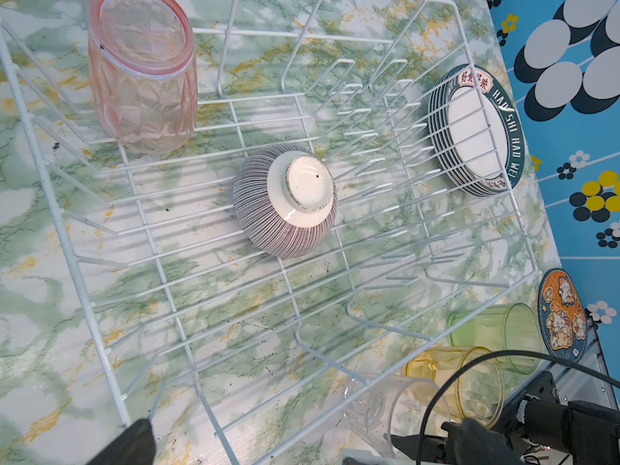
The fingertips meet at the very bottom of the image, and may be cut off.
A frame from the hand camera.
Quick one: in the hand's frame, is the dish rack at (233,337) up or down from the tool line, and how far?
12.4 centimetres down
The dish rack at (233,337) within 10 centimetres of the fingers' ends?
nope
